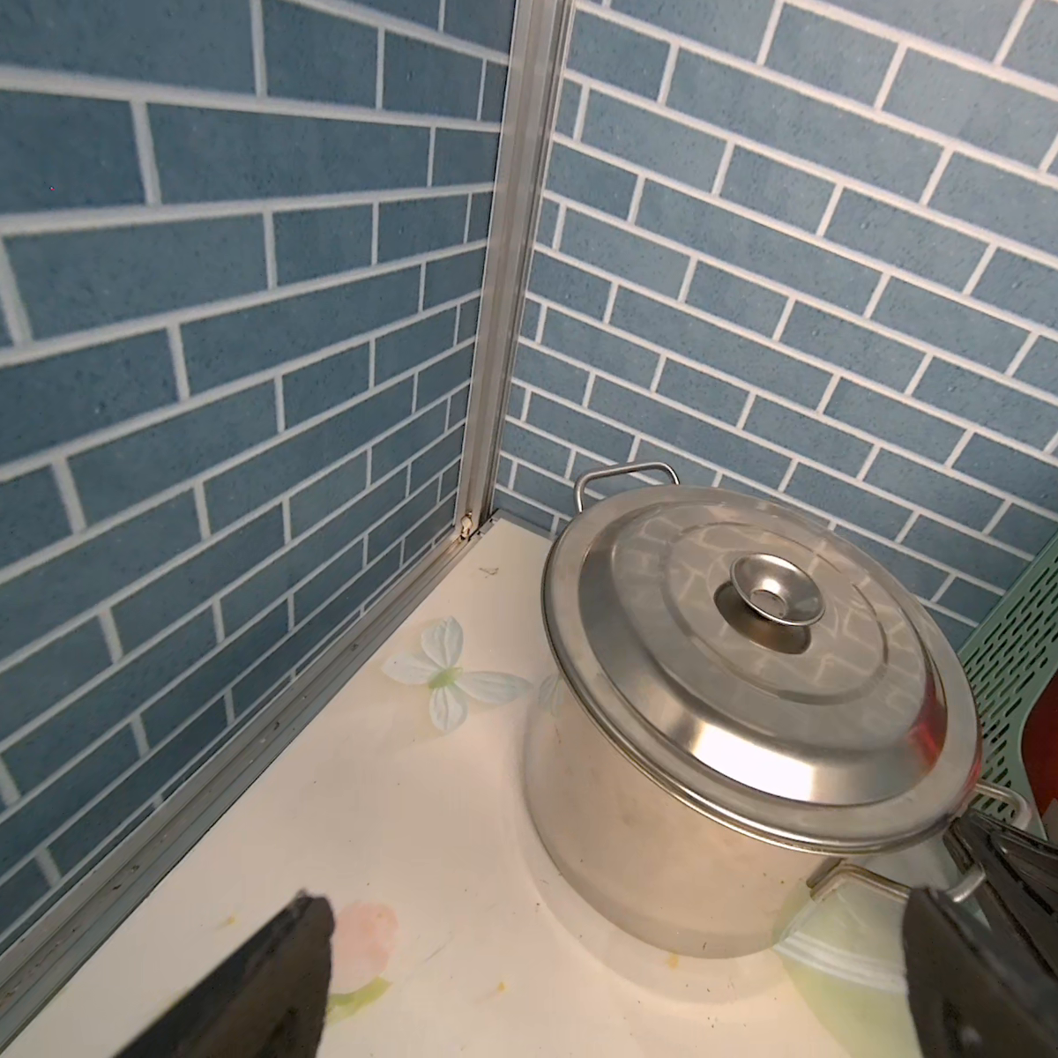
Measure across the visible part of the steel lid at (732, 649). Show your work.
Real span: about 26.4 cm
Edges: (559, 538), (965, 799)
Apparent span = sqrt((965 - 559)^2 + (799 - 538)^2) = 483 px
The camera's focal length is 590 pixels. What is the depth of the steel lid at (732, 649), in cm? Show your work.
Depth = focal length * real span / apparent span = 590 * 26.4 / 483 = 32.2 cm
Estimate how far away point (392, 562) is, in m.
0.590
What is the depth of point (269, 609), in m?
0.432
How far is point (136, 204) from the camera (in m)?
0.244
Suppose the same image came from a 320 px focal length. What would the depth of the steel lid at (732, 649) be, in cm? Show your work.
Depth = focal length * real span / apparent span = 320 * 26.4 / 483 = 17.5 cm
